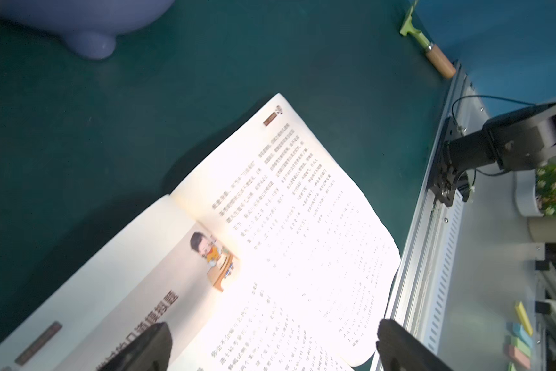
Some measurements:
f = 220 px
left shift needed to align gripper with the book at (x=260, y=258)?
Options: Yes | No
Yes
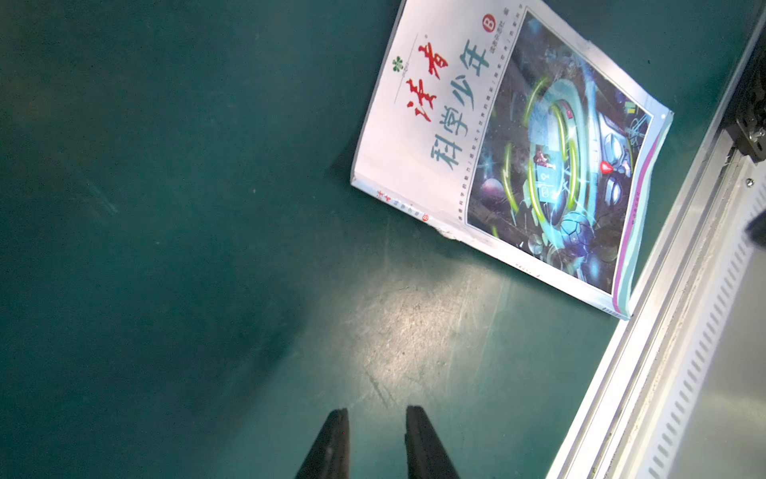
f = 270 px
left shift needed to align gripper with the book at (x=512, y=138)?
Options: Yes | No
No
